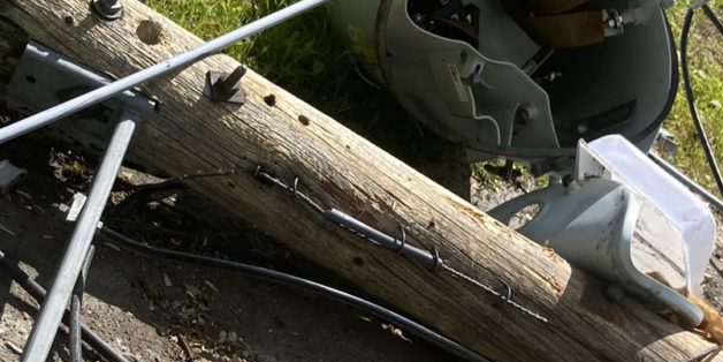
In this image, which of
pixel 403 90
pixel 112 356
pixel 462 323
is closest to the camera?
pixel 112 356

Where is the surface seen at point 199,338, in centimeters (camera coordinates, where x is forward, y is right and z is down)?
(361, -49, 48)

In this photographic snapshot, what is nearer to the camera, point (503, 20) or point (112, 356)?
point (112, 356)

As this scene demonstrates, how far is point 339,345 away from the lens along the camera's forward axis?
3.90 meters

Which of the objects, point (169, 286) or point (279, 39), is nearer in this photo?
point (169, 286)

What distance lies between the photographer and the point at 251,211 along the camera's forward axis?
3751 millimetres

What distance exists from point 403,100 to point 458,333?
3.71 ft

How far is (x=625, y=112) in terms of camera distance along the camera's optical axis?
4765mm

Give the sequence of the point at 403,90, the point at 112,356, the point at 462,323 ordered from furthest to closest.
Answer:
the point at 403,90 → the point at 462,323 → the point at 112,356

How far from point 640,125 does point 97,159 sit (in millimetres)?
2136

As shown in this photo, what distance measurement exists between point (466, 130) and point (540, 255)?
850 mm

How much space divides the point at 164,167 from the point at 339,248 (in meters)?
0.61

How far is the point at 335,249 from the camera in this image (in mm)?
3783

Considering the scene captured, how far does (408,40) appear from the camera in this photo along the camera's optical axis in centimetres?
449

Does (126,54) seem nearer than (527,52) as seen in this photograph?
Yes

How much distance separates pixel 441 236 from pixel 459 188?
3.97 feet

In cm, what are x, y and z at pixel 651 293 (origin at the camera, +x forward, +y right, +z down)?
(388, 95, 37)

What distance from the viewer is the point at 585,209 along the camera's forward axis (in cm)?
405

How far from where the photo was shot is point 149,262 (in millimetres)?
3729

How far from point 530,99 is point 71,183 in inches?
70.6

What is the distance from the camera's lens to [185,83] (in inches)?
144

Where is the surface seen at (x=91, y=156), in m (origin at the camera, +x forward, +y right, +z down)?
(3.79, -0.86, -0.08)

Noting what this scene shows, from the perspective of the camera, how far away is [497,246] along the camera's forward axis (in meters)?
3.85
